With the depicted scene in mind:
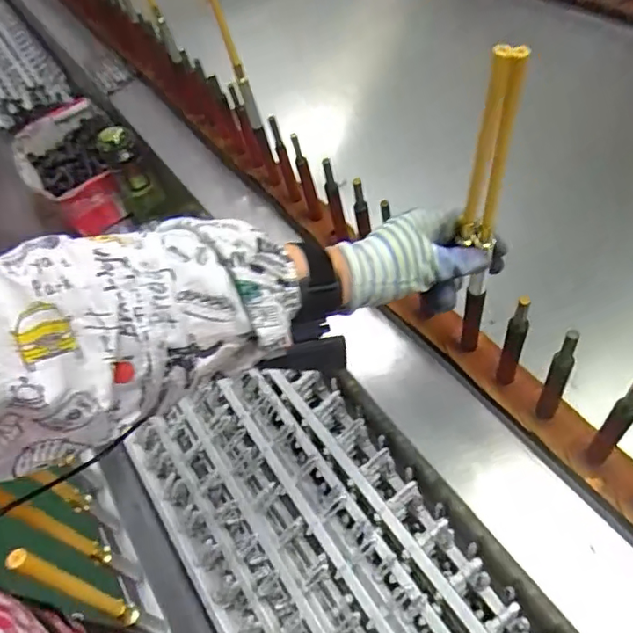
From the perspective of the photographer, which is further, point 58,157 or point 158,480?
point 58,157

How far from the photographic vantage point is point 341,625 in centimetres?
53.8

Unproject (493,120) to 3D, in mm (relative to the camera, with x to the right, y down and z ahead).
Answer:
(111, -123, 338)

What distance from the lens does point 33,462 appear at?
29.9 cm

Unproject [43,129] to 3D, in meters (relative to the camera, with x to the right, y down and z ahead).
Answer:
(-0.634, -0.434, 1.254)

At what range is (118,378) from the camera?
0.316 m

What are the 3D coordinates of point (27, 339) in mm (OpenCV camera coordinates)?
(-146, 12, 273)

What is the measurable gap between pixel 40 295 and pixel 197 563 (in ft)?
1.397

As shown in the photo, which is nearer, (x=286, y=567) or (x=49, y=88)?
(x=286, y=567)

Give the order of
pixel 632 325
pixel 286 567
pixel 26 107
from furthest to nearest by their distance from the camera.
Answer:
pixel 26 107 > pixel 632 325 > pixel 286 567

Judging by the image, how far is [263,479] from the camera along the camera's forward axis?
0.671 meters

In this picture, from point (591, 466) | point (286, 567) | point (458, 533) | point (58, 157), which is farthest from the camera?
point (58, 157)

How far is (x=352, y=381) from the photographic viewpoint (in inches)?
25.42

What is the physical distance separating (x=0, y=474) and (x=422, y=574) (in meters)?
0.398

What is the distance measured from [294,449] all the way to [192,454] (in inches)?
5.24

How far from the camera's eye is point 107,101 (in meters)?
1.134

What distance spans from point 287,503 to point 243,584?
0.100m

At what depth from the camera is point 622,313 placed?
103.4 centimetres

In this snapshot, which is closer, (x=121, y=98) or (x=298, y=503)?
(x=298, y=503)

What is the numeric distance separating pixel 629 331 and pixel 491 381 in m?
0.664

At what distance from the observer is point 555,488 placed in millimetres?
1046

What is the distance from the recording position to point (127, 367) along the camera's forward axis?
31.3cm

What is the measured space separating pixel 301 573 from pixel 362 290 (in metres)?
0.347
